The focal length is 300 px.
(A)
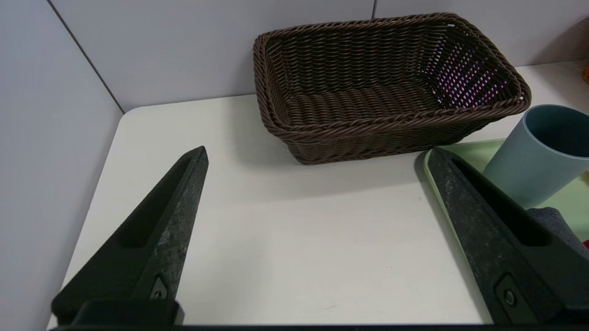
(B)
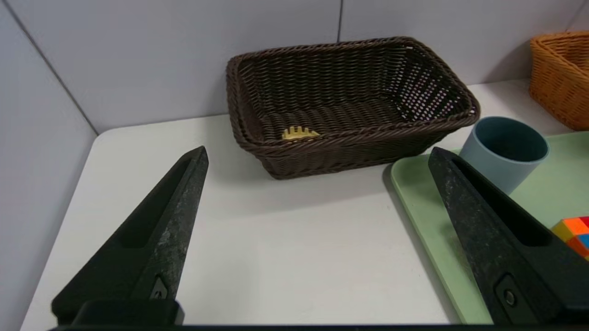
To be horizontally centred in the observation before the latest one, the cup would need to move left.
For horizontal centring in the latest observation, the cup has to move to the left.
